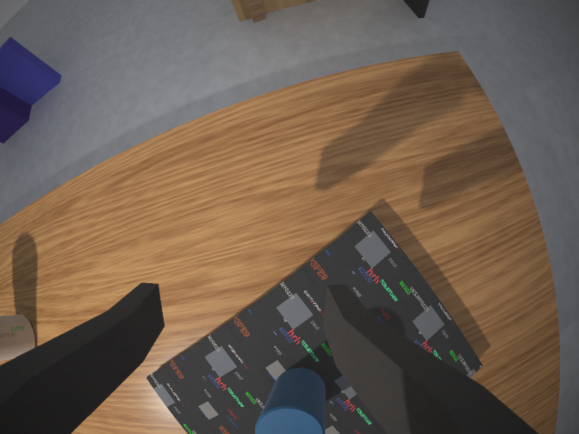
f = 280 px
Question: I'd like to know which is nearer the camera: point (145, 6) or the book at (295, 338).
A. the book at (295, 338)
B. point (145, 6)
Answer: A

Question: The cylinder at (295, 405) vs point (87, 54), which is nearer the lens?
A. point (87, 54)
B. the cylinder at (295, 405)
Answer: B

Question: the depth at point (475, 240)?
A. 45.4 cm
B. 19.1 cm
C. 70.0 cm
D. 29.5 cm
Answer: B

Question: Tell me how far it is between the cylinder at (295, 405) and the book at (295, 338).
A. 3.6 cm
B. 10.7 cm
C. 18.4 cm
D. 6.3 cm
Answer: D

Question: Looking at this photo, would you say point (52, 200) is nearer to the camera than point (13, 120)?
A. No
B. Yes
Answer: B

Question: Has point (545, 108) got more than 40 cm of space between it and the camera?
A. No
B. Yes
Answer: B

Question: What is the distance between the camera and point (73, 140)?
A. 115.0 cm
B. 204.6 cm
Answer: A

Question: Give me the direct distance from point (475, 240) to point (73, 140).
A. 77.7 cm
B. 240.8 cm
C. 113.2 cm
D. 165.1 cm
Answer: D

